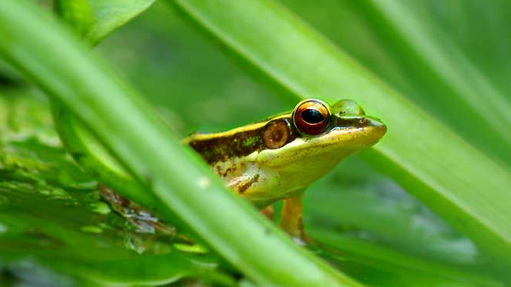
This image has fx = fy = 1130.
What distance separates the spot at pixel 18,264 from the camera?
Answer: 0.111 meters
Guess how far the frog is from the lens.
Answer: 0.163 meters
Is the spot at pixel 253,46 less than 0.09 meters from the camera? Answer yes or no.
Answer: no
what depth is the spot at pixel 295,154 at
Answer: 0.163 meters
